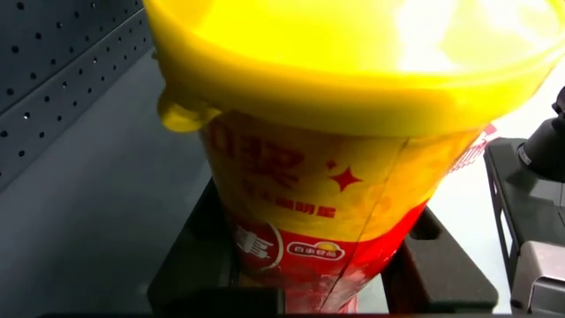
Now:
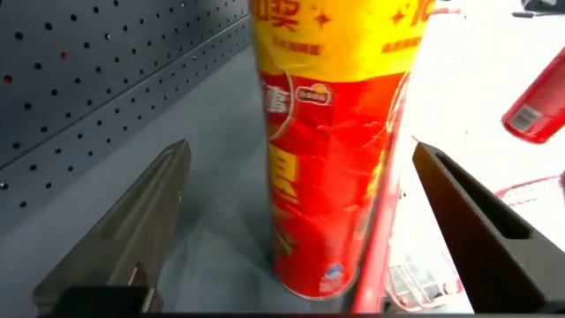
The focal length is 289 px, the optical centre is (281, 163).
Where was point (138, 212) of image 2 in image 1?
on the gripper
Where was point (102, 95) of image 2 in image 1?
out of view
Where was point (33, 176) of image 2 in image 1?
out of view
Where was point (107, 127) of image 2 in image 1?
out of view
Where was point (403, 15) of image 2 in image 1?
moved
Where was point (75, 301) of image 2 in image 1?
on the gripper
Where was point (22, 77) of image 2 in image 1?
out of view
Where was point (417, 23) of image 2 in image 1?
moved
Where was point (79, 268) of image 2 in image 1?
on the gripper
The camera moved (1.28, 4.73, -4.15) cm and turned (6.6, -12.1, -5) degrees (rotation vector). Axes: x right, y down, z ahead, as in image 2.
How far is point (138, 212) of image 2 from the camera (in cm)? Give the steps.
Same point in image 1: it moves with the camera, so can't triangulate
Depth by eye ≈ 8.4 cm
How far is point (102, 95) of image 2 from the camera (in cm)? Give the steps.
Same point in image 1: out of view, so can't triangulate
Depth by eye ≈ 30.9 cm
